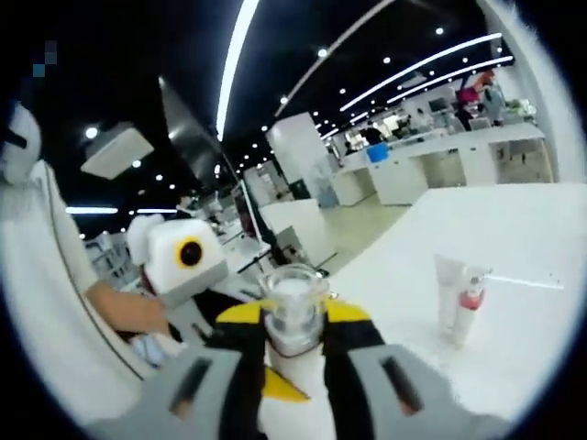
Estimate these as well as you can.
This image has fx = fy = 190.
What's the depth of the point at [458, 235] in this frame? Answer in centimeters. ~46.7 centimeters
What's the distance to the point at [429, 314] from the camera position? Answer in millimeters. ~296 millimeters
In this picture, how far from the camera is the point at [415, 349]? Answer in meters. ~0.242 meters
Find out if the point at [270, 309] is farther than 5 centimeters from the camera yes
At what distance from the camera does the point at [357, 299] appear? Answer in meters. ~0.442 meters
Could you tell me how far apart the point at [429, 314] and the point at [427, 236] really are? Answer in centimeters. ~33.4 centimeters
